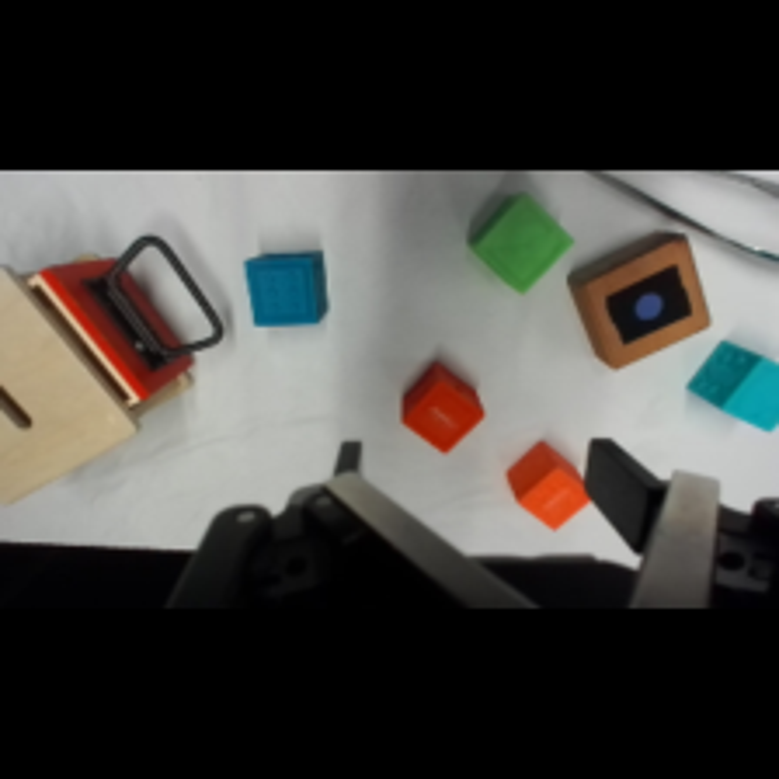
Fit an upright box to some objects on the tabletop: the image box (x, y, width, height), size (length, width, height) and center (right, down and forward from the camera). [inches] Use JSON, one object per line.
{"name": "orange cube", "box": [508, 442, 83, 90], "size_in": [2.4, 2.3, 2.1], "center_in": [6.3, 3.6, 16.9]}

